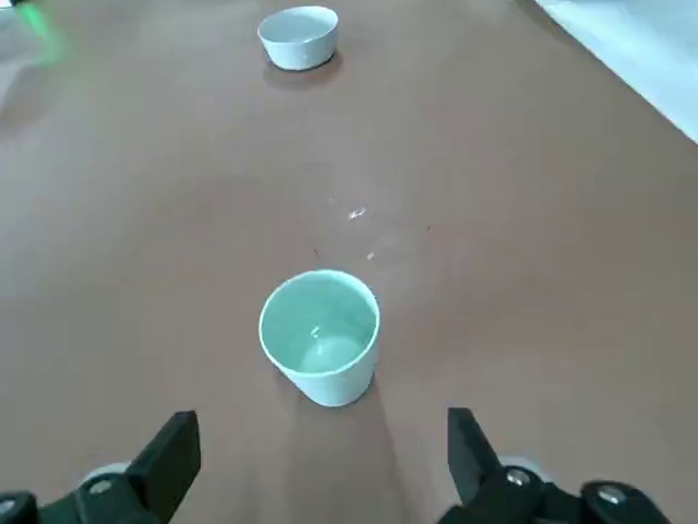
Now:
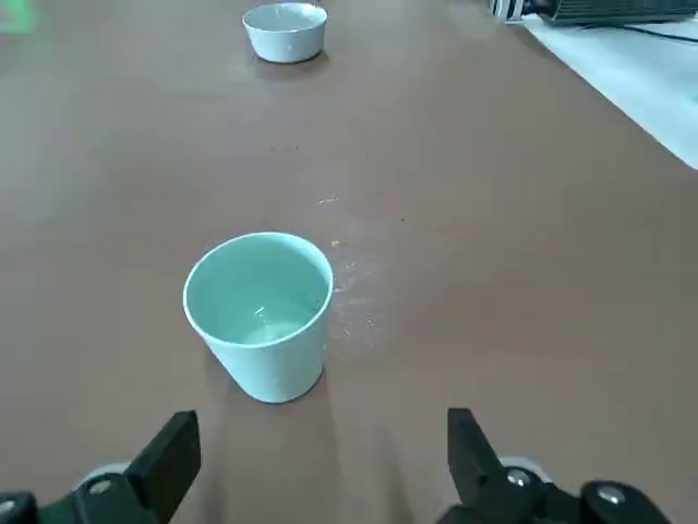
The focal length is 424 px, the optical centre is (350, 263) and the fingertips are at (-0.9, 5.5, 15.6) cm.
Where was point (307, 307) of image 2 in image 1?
[355, 325]
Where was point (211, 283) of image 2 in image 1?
[278, 316]
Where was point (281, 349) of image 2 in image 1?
[344, 374]
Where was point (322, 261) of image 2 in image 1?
[367, 294]
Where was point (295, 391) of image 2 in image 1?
[352, 397]
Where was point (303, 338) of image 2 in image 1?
[360, 364]
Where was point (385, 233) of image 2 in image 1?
[409, 243]
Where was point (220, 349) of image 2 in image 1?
[295, 378]
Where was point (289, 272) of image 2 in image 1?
[339, 299]
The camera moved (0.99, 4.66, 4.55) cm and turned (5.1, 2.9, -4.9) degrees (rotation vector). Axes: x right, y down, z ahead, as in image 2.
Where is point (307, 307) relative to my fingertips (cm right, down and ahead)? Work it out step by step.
Match in image 1: (355, 325)
Lens distortion: small
With the camera's turn undone = (355, 325) rotated by (-5.1, -2.9, 4.9) degrees = (326, 363)
Parallax in y = 363 − 307 = 56 px
Pixels from centre = 363 − 263 = 100 px
Depth = (focal length × move down − pixels from centre × move ahead) ÷ parallax = (424 × 4.66 − 100 × 4.55) ÷ 56 = (1975.84 − 455) ÷ 56 = 1520.84 ÷ 56 = 27.2 cm
Right of the camera = (x − centre x) × depth ÷ focal length = (307 − 350) × 27.2 ÷ 424 = -2.8 cm
Down from the camera = (y − centre y) × depth ÷ focal length = (307 − 263) × 27.2 ÷ 424 = 2.8 cm
Offset = (right, down, depth) − fingertips = (-2.8, 2.8, 27.2) − (-0.9, 5.5, 15.6) = (-1.9, -2.7, 11.6) cm
Between the fingers? no
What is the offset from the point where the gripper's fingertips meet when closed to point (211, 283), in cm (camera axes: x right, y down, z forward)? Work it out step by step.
Match in image 1: (278, 316)
Lens distortion: small
With the camera's turn undone = (278, 316) rotated by (-5.1, -2.9, 4.9) degrees = (248, 348)
Parallax in y = 348 − 283 = 65 px
Pixels from centre = 348 − 263 = 85 px
Depth = (focal length × move down − pixels from centre × move ahead) ÷ parallax = (424 × 4.66 − 85 × 4.55) ÷ 65 = (1975.84 − 386.75) ÷ 65 = 1589.09 ÷ 65 = 24.4 cm
Right of the camera = (x − centre x) × depth ÷ focal length = (211 − 350) × 24.4 ÷ 424 = -8.0 cm
Down from the camera = (y − centre y) × depth ÷ focal length = (283 − 263) × 24.4 ÷ 424 = 1.2 cm
Offset = (right, down, depth) − fingertips = (-8.0, 1.2, 24.4) − (-0.9, 5.5, 15.6) = (-7.1, -4.3, 8.8) cm
Between the fingers? no
